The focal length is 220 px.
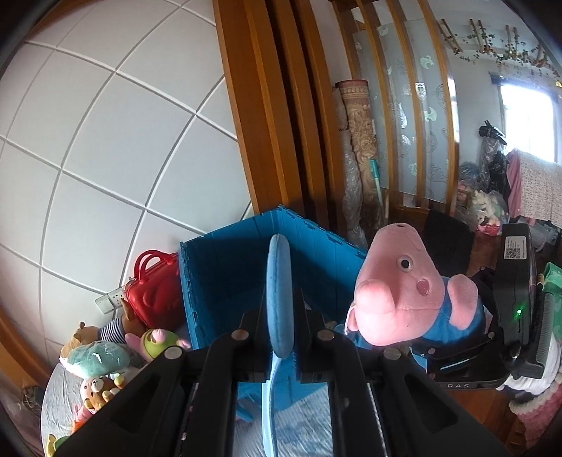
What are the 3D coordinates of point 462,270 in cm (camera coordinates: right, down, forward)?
(77.2, 13.9, 66.7)

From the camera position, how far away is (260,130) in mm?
803

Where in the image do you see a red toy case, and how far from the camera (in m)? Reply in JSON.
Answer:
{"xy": [154, 295], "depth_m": 0.654}

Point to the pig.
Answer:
[397, 291]

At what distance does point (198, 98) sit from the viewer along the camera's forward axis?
71.0 centimetres

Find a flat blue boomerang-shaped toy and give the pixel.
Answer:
(277, 281)

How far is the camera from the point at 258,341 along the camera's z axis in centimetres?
7.9

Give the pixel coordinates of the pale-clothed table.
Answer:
[305, 429]

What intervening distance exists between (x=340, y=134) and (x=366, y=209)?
1.609 ft

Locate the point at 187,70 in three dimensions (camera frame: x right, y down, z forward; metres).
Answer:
(-0.381, -0.692, 0.631)

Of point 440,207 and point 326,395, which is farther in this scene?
point 440,207

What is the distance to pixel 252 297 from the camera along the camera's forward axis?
86.1cm

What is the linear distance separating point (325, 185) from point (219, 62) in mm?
808

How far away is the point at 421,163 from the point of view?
108.5 centimetres

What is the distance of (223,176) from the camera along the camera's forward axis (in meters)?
0.879

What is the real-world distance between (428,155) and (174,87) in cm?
140.8

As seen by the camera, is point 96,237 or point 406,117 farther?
point 406,117

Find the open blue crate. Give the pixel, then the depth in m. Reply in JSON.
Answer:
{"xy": [224, 266], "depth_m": 0.824}

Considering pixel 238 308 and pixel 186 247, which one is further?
pixel 238 308

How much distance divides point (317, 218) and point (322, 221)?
0.140 feet

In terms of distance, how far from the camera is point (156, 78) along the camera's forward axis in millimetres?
577

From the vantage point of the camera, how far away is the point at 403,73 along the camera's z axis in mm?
872

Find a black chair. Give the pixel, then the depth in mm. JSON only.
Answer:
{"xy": [446, 242], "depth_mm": 720}
